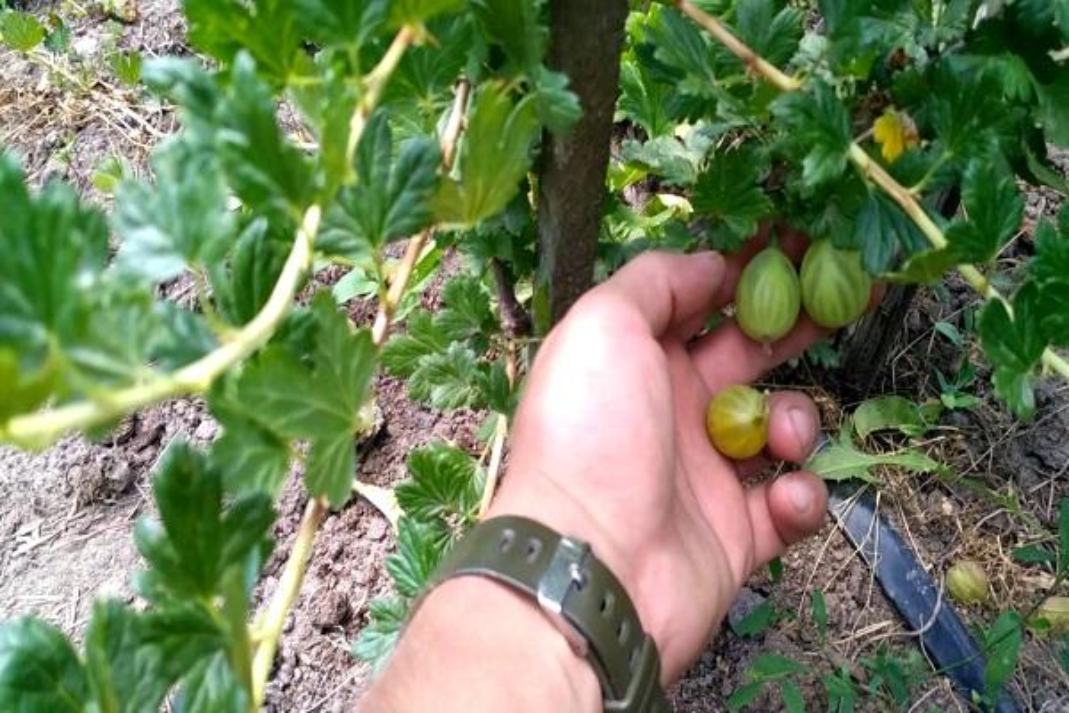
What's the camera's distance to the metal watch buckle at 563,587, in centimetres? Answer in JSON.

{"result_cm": 36}

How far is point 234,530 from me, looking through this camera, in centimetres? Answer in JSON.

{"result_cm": 28}

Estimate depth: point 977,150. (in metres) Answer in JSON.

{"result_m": 0.33}

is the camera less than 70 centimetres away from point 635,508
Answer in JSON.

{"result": true}

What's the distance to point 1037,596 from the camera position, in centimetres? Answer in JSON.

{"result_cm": 52}

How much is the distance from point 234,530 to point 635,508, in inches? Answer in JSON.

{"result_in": 6}

